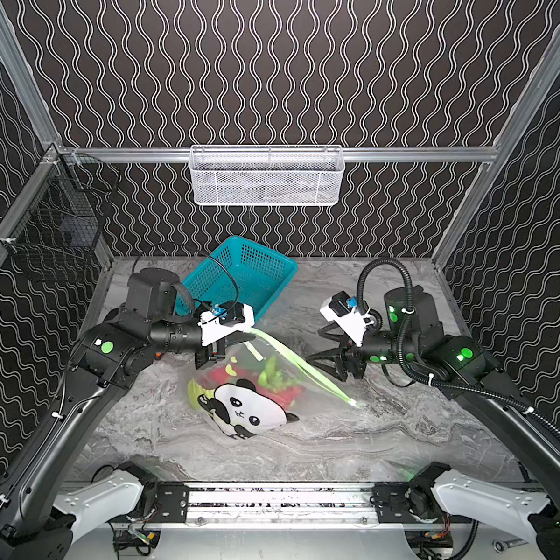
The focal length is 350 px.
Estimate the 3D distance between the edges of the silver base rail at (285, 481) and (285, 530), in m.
0.09
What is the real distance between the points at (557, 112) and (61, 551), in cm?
122.2
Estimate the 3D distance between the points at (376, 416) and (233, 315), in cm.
59.9
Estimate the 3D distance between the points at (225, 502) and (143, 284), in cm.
57.3
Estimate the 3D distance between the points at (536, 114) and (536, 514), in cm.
87.8
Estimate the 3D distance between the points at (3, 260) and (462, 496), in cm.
96.7
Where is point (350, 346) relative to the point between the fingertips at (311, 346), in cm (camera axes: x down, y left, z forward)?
-1.2, -5.1, -8.6
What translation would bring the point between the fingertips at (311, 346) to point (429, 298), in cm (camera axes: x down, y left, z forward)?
-9.3, -14.6, -16.5
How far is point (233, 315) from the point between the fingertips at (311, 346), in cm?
24.9
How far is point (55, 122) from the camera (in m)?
0.90
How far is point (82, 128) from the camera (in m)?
0.92
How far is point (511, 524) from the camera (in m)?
0.51
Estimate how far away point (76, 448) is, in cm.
42.4
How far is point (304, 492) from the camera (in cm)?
78.4
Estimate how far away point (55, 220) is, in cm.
96.6
